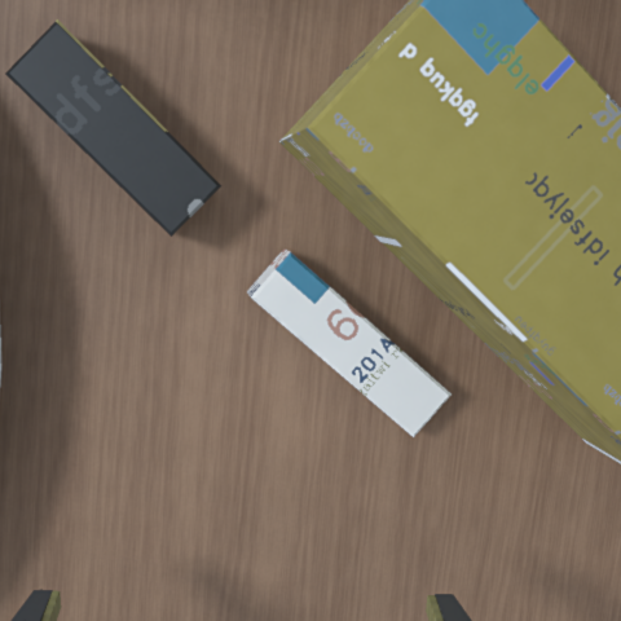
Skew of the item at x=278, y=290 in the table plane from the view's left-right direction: 42°
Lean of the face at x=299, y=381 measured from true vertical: 90°
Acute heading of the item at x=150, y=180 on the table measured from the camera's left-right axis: 46°
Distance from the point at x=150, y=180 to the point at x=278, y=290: 4.1 cm
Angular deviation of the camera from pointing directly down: 13°
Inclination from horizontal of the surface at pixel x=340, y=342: 0°
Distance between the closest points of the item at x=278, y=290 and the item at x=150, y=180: 2.4 cm
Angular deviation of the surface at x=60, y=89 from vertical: 90°
